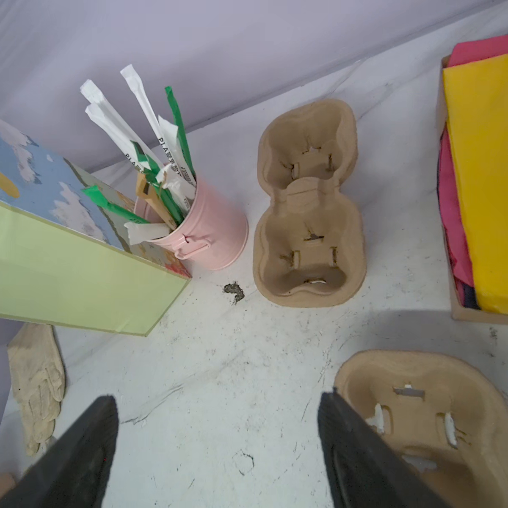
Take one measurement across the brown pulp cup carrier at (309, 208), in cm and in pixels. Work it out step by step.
True span ≈ 21.1 cm
Edge pixels: (309, 104), (309, 307)
Span in pixels = 307 - 104 = 203 px
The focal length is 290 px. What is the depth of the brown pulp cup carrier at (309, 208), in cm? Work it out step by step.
Depth = focal length × true span / span in pixels = 290 × 21.1 / 203 = 30.1 cm
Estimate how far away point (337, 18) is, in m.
0.347
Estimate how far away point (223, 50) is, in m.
0.402
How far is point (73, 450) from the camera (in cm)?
6.9
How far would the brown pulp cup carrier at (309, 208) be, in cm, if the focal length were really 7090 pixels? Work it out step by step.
Depth = focal length × true span / span in pixels = 7090 × 21.1 / 203 = 736.9 cm
